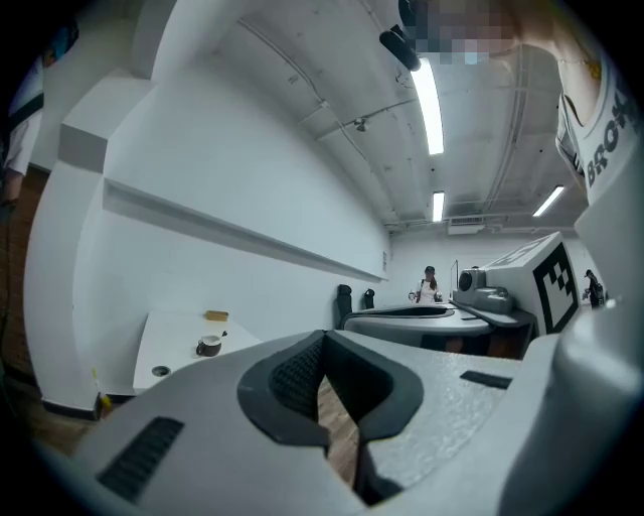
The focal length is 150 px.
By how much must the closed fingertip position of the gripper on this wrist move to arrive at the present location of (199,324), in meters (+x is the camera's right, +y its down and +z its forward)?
(-0.835, 0.400, 0.687)

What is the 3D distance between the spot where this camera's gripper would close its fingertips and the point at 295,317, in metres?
1.825

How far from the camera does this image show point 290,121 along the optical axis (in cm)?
158.5

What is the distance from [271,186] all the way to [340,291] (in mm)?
1909

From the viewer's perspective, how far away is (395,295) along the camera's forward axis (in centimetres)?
466.0

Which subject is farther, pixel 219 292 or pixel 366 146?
pixel 366 146

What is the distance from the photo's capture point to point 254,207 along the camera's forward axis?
4.082ft

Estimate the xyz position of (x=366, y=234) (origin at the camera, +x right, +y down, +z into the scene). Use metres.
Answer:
(0.957, -0.488, 3.292)

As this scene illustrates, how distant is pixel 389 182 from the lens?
3.042 meters

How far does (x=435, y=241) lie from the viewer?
169.44 inches

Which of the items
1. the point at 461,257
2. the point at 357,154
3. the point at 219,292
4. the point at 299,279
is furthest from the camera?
the point at 461,257

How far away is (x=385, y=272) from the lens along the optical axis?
4.403 metres

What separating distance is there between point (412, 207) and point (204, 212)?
173.92 inches

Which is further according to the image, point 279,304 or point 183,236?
point 279,304

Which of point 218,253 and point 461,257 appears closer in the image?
point 218,253

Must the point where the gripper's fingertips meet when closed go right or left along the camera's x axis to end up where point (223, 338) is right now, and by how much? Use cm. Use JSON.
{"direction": "left", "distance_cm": 57.9}

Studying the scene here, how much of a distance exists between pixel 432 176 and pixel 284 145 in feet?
9.961

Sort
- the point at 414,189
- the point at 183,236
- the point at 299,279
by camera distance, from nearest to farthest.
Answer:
the point at 183,236 < the point at 299,279 < the point at 414,189

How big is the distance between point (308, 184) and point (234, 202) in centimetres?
102.5

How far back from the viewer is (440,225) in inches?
166.45

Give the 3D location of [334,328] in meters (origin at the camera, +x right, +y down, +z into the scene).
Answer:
(0.181, 1.211, 2.409)

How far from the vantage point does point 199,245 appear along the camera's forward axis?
3.282 ft

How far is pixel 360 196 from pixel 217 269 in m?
3.036

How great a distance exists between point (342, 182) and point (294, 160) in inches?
45.61

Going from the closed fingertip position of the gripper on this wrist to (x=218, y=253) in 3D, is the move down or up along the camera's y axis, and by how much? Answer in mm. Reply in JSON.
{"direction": "up", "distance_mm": 76}

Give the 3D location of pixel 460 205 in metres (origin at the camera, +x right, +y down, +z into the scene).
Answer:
(3.723, -1.396, 3.199)

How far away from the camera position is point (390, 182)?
9.972 feet
